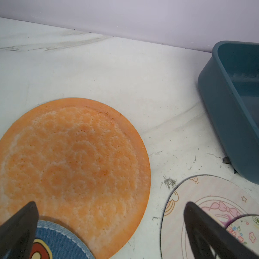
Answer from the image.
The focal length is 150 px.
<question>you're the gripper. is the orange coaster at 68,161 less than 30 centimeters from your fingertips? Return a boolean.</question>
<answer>true</answer>
